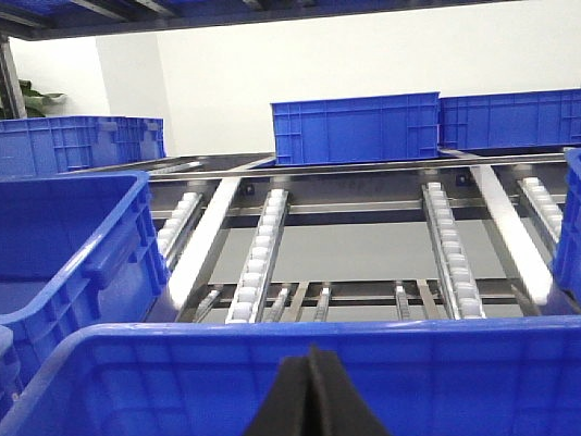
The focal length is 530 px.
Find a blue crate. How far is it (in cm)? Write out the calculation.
Position in the image: (543, 119)
Edges: (512, 93), (515, 146)
Span in pixels = √((515 − 512)² + (146 − 93)²) = 53 px
True span ≈ 16.8 cm
Distance = focal length × true span / span in pixels = 530 × 16.8 / 53 = 168.0 cm
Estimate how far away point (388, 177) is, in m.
1.060
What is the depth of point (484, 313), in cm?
66.8
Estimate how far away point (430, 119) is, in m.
1.409
